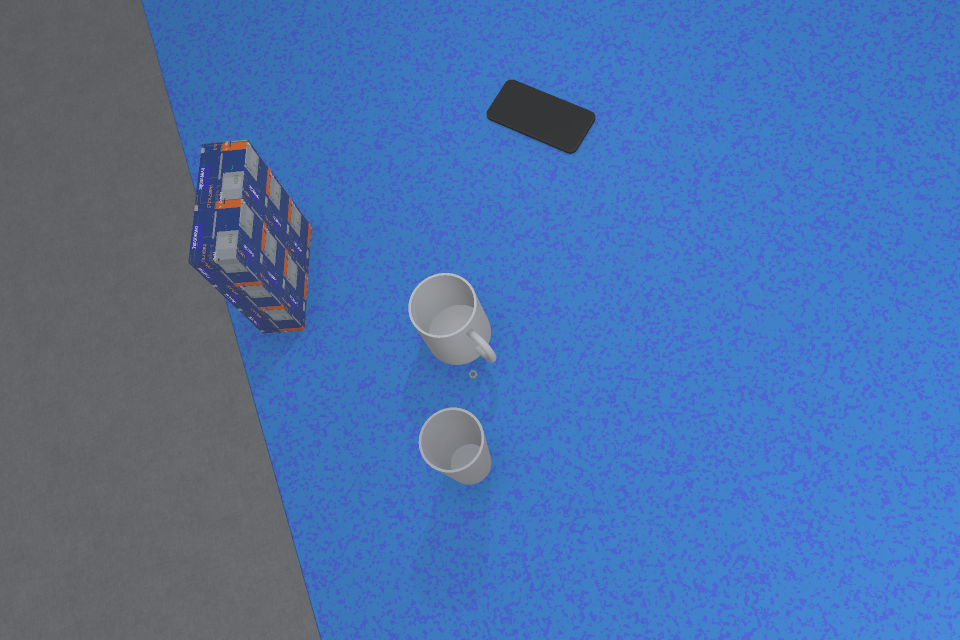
[request] Is it the case that the phone located at column 541, row 116 is closer to the camera than the box located at column 250, row 237?
[reply] no
[request] Can you measure the mug located at column 448, row 314 to point column 779, row 322, in m? Round it. Tell me briefly.
[reply] Roughly 0.4 meters.
[request] Which object has the greater depth, point column 570, row 43 or the cup located at column 455, row 445? Answer in a sentence.
[reply] Point column 570, row 43 is more distant.
[request] Depth estimate for point column 491, row 118, please. (Unit: m) Round it. Tell me briefly.
[reply] Close to 1.5 meters.
[request] distance from the phone located at column 541, row 116 to the box located at column 250, row 237, in m? Round it. Tell me briefly.
[reply] About 0.5 meters.
[request] Estimate the distance that separates the cup located at column 455, row 445 and point column 448, row 279. (Unit: m) Round it. Tell me briefly.
[reply] Roughly 0.2 meters.
